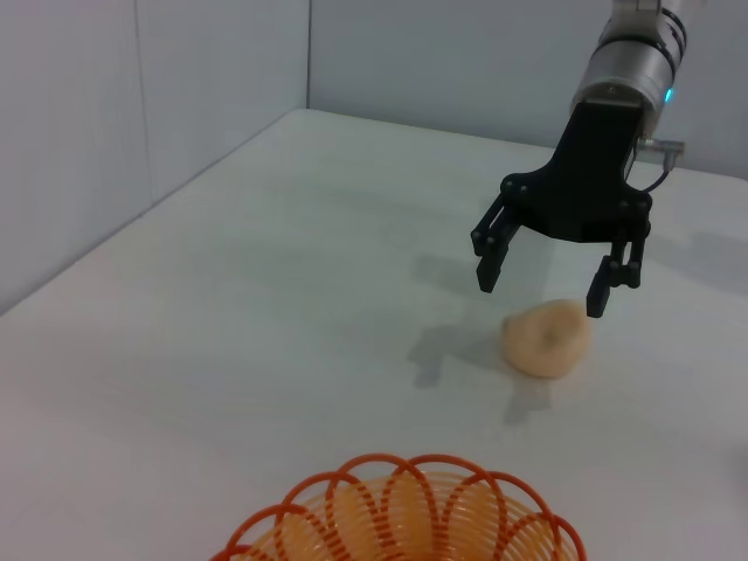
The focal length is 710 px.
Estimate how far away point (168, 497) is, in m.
0.395
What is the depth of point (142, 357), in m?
0.492
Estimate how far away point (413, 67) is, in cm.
94.4
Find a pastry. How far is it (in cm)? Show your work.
Location: (545, 339)
Edge pixels: (499, 339), (589, 339)
Size in the image = 589 - 499 = 90 px
Actual size ≈ 6.4 cm
Depth = focal length * actual size / size in the image = 710 * 6.4 / 90 = 50.5 cm
